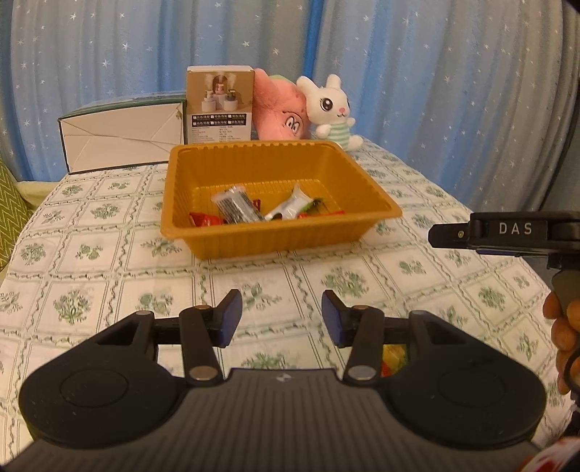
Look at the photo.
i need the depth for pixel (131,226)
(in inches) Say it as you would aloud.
thirteen inches

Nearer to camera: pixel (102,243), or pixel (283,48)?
pixel (102,243)

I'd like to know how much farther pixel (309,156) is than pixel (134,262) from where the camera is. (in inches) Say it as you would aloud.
six inches

